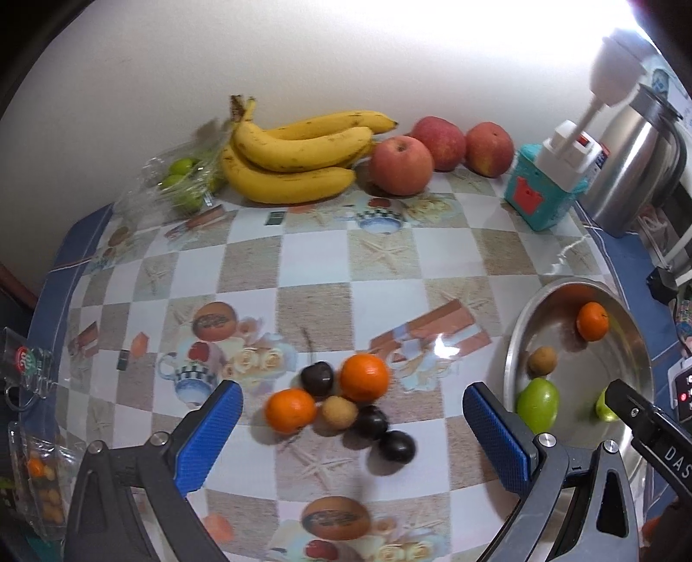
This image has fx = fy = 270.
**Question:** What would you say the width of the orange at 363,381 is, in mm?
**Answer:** Just about 34 mm.

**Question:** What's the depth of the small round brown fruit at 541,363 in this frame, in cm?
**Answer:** 17.8 cm or so.

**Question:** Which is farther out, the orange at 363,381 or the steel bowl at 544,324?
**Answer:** The steel bowl is more distant.

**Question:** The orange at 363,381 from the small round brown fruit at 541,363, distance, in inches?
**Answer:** Looks like 6.0 in.

